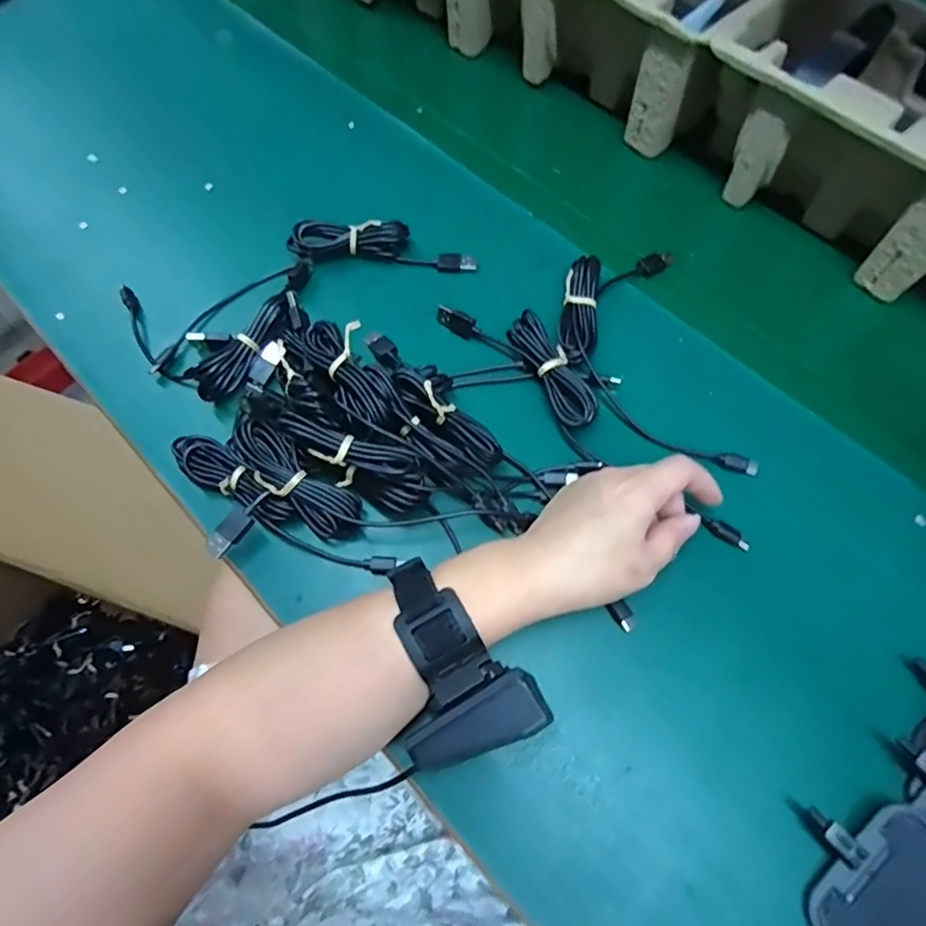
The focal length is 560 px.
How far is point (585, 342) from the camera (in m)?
0.381
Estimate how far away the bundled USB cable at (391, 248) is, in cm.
43.0
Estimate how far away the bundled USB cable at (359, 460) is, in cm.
33.4
